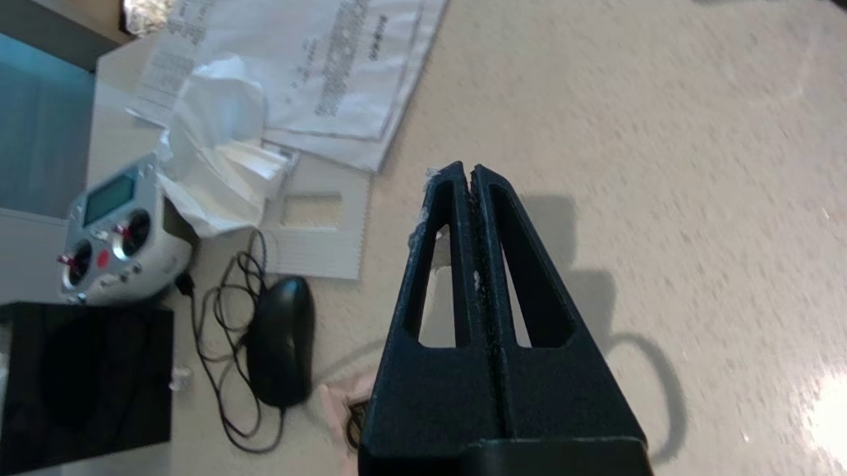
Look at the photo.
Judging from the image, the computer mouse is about 5 inches long.
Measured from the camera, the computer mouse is 19 inches away.
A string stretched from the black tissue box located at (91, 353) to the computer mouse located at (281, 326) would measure 8 inches.
